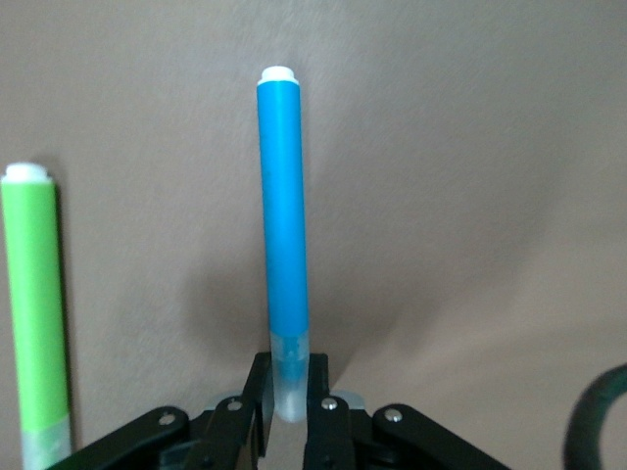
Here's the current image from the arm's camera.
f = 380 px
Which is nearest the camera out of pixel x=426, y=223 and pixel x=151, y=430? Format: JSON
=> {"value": "pixel x=151, y=430"}
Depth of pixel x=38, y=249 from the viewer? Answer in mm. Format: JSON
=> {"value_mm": 131}
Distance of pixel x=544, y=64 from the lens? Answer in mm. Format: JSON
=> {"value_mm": 153}
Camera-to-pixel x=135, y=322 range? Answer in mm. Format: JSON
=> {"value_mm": 149}
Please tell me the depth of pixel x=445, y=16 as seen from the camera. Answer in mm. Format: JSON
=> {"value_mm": 148}
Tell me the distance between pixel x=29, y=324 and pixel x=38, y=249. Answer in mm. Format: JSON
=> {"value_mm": 27}
